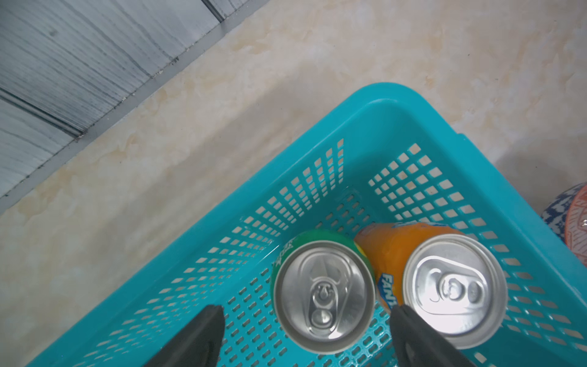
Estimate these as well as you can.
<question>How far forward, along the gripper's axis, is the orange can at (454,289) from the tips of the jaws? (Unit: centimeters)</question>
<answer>approximately 0.9cm</answer>
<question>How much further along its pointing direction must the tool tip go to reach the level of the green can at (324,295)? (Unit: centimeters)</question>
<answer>approximately 1.0cm</answer>
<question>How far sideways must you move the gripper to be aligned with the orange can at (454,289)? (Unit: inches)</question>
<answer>right 3.0in</answer>
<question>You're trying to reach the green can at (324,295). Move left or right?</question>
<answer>right</answer>
